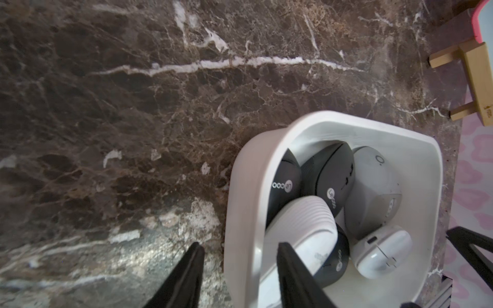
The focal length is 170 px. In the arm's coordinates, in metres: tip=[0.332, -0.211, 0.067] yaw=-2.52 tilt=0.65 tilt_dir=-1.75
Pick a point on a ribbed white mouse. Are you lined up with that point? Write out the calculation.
Ribbed white mouse: at (300, 229)
Going straight down, the gripper lands at: (241, 250)
Error right in the picture ≈ 0.043 m
Error up in the picture ≈ 0.004 m
Picture right, in the arm's axes = (cos(yaw), sin(yaw)) = (cos(-2.52), sin(-2.52)) = (-0.813, -0.582)
Picture up, in the arm's axes = (-sin(yaw), cos(yaw)) = (0.582, -0.813)
Move = error right × picture right + error up × picture up = 0.043 × (-0.813, -0.582) + 0.004 × (0.582, -0.813) = (-0.033, -0.028) m
Target = tip + move = (0.332, -0.211) + (-0.033, -0.028) = (0.299, -0.239) m
Distance to move = √((-0.033)² + (-0.028)²) = 0.043 m
Lined up (within 0.02 m)? 0.043 ≥ 0.02, so no
